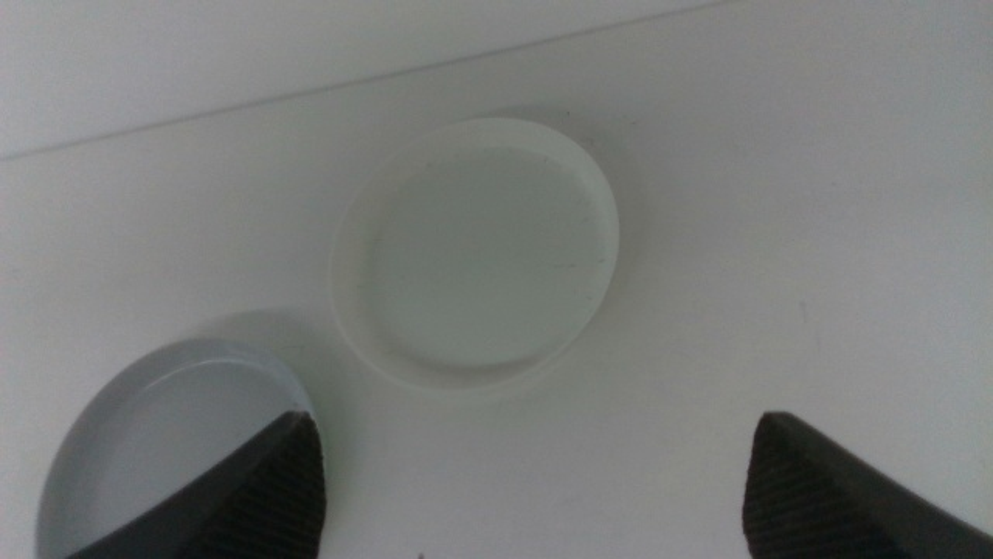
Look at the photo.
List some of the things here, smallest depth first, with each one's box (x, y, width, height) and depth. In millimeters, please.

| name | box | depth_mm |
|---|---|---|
| white plate | [330, 118, 289, 270] | 440 |
| white plate | [37, 340, 276, 219] | 457 |

